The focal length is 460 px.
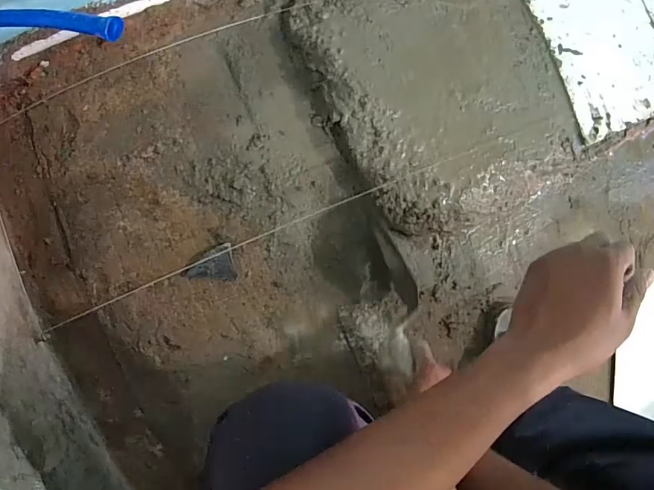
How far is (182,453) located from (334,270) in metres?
0.34

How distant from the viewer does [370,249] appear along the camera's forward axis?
0.64 m

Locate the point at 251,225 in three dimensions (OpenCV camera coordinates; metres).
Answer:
(-0.099, -0.026, 0.603)

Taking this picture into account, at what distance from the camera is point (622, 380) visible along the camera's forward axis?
29.33 inches

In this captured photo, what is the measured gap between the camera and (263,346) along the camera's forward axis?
600mm

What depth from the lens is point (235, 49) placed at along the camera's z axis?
59.8 cm

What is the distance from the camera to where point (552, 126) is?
66.2 cm

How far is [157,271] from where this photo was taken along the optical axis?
0.57 m

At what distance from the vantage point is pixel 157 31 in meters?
0.57

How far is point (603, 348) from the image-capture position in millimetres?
273

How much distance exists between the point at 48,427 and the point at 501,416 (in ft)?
1.51

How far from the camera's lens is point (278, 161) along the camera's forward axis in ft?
2.01

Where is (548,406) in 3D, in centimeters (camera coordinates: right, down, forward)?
(31.5, 22.6, 56.7)

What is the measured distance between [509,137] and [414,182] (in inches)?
7.05

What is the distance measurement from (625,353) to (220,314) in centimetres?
74.9

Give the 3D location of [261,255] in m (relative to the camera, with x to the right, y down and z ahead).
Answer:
(-0.087, 0.013, 0.607)

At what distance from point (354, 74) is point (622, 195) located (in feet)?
1.88

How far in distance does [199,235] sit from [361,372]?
0.30 meters
